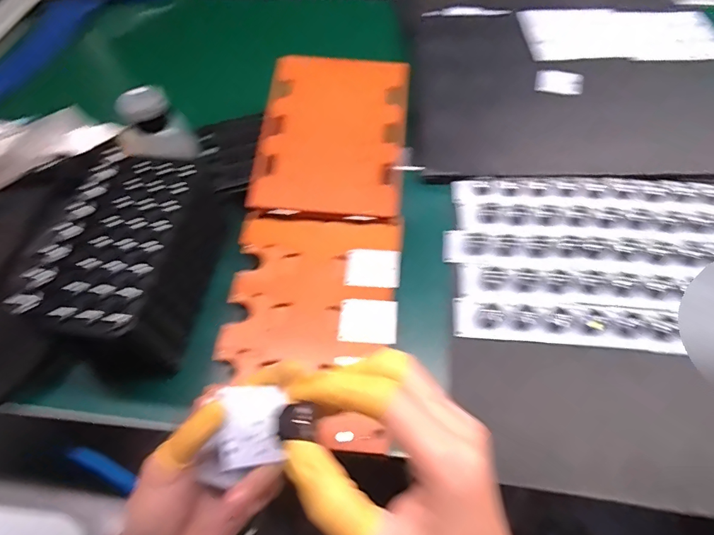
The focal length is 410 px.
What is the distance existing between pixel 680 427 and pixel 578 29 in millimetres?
598

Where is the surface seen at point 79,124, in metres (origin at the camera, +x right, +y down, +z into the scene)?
(-0.385, -0.198, 0.570)

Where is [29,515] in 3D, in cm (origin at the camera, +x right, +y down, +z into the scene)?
(-34.3, 26.0, 43.0)

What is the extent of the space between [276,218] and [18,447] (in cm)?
47.4

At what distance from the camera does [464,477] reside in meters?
0.166

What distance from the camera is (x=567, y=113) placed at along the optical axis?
1.870ft

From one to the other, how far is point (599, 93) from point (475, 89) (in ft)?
0.580

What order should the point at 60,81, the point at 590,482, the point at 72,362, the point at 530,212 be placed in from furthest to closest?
the point at 60,81 > the point at 530,212 > the point at 72,362 > the point at 590,482

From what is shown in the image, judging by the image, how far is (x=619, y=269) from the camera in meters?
0.444

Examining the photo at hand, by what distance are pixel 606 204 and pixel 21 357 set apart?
2.126 feet

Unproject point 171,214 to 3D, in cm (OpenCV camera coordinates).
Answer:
(-17.4, -5.0, 38.7)

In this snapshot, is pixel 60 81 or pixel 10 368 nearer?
pixel 10 368

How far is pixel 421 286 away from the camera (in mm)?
479

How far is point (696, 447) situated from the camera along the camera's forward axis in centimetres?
36.4

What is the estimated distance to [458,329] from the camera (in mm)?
419

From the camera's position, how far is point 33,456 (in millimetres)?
556

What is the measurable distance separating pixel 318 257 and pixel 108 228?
20.0cm

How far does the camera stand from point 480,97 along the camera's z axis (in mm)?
574

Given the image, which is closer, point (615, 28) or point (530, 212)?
point (530, 212)

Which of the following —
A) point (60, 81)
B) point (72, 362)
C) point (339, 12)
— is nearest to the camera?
point (72, 362)

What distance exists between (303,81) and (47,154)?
346 millimetres

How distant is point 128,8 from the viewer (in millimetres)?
789
